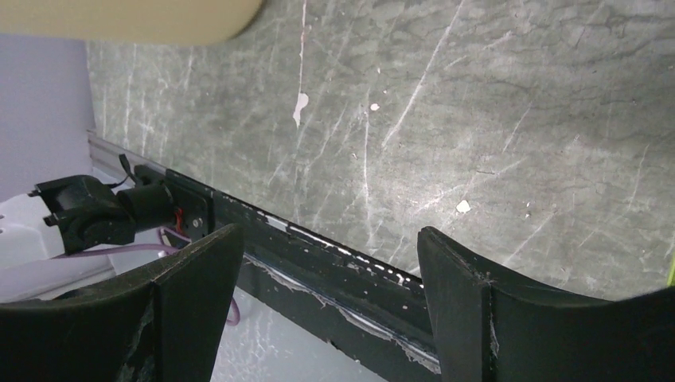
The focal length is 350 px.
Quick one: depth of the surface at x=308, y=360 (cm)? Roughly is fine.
40cm
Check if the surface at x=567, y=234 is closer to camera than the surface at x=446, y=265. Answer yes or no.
No
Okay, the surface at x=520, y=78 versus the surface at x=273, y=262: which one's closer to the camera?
The surface at x=520, y=78
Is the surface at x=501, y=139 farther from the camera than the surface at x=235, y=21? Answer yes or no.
No
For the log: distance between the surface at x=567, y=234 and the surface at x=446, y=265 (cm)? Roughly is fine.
16cm
